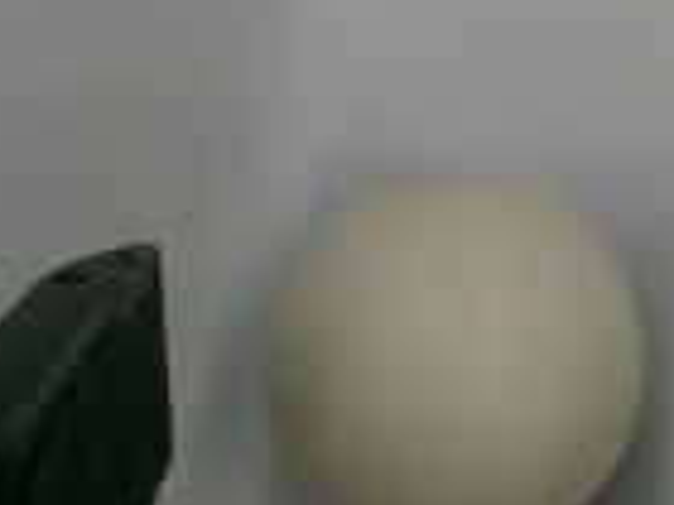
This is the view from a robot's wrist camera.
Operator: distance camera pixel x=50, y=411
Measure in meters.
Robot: 0.07 m
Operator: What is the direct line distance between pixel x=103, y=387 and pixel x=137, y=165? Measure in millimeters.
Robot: 63 mm
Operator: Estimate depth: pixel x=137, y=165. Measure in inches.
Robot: 6 in
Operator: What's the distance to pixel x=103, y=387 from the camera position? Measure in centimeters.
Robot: 8 cm
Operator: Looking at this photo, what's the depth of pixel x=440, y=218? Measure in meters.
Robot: 0.11 m
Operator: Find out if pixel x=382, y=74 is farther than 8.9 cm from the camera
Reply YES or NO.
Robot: YES
